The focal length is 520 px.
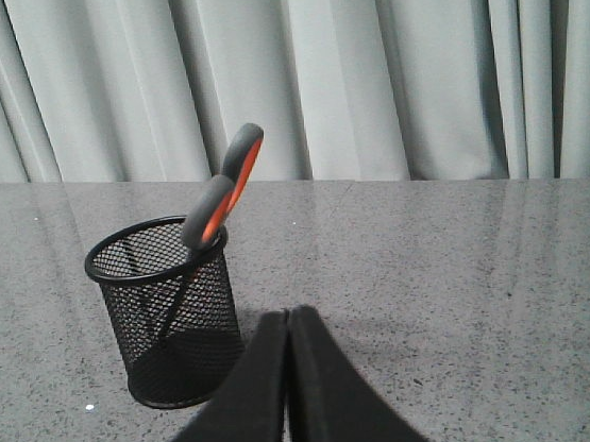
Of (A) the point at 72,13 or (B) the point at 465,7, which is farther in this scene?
(A) the point at 72,13

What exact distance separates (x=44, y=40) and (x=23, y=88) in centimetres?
9.7

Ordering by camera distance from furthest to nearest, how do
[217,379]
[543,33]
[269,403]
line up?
1. [543,33]
2. [217,379]
3. [269,403]

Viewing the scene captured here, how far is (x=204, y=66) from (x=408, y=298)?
0.447 meters

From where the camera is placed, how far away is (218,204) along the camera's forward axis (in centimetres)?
26.6

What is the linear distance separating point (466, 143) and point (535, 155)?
0.079 meters

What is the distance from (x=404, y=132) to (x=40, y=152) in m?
0.565

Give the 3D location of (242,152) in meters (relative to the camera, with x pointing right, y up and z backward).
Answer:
(-0.027, 0.036, -0.271)

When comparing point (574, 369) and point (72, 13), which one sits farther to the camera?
point (72, 13)

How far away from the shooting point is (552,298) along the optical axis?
15.22 inches

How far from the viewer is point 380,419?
7.2 cm

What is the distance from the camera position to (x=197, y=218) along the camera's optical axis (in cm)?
26.8

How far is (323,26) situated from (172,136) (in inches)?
10.49

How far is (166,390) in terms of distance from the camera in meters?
0.331

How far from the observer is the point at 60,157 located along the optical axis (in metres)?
0.820

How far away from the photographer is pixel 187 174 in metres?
0.753

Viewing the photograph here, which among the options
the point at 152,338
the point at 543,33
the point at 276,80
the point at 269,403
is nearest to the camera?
the point at 269,403

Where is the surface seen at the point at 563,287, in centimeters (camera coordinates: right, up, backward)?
(20.2, -5.0, -39.7)

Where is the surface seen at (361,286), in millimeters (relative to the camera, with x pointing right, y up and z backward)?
(56, -54, -435)

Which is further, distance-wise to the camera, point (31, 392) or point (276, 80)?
point (276, 80)

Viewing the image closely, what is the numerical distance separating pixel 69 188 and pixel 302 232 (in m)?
0.435

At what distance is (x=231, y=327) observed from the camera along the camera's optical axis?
0.349 m

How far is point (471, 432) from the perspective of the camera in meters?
0.286
